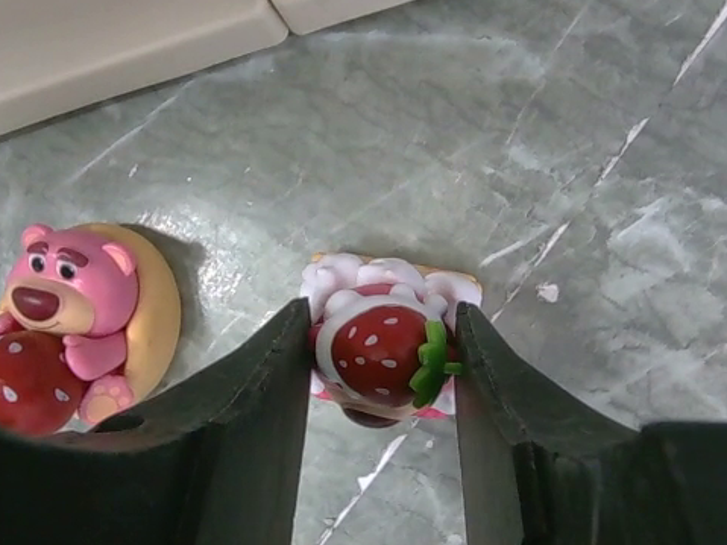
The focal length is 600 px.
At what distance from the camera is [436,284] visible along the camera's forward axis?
153mm

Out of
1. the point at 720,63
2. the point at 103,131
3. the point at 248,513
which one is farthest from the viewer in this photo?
the point at 103,131

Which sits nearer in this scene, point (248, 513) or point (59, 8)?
point (248, 513)

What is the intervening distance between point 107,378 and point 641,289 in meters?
0.162

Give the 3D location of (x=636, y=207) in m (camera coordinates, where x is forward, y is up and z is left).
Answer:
(0.178, 0.020, -0.085)

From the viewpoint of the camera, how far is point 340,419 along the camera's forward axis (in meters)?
0.196

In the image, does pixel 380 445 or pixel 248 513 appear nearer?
pixel 248 513

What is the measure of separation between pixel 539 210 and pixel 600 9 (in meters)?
0.065

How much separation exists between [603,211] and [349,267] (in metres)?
0.085

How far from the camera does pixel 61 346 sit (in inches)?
6.72

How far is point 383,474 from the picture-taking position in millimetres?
195

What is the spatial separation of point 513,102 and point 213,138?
0.324 ft

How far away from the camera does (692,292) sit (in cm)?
17.6

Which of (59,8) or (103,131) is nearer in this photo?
(59,8)

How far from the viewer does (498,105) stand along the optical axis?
0.601 ft

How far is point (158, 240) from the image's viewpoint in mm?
204

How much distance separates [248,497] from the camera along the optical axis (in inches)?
3.40

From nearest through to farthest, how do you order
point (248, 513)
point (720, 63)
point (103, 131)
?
1. point (248, 513)
2. point (720, 63)
3. point (103, 131)

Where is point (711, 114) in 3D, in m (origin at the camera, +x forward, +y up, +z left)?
(0.173, 0.048, -0.107)

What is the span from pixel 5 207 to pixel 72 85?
0.058 metres

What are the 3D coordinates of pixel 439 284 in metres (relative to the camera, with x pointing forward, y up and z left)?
(0.153, -0.003, -0.020)

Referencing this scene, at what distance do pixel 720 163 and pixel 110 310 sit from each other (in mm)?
187

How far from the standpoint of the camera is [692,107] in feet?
0.569
